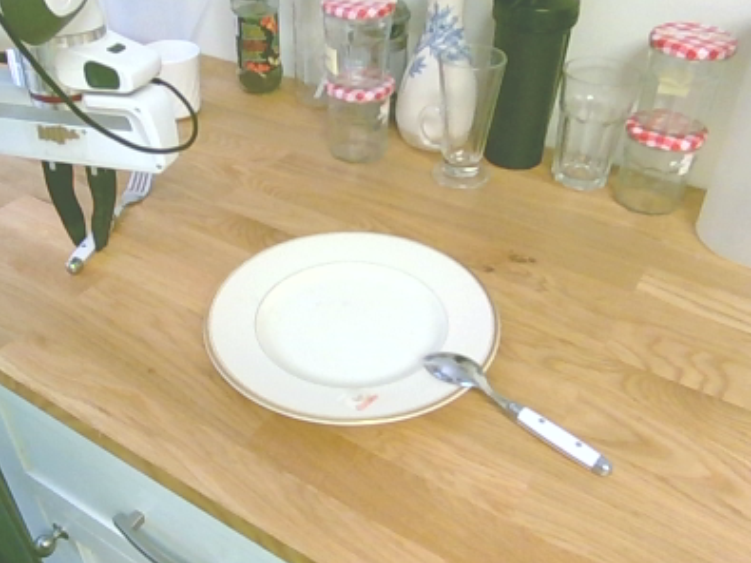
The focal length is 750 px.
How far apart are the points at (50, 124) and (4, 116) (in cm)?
4.7
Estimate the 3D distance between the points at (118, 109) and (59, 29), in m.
0.105
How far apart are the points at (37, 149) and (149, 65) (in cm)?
14.3
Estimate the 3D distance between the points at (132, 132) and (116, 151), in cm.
2.7
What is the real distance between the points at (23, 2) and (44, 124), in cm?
18.2
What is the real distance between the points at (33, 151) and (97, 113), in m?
0.085
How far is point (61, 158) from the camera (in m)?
0.707
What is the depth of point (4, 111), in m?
0.696
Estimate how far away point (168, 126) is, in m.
0.680
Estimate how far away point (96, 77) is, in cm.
63.5
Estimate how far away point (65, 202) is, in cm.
74.0
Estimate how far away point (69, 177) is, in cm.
73.7
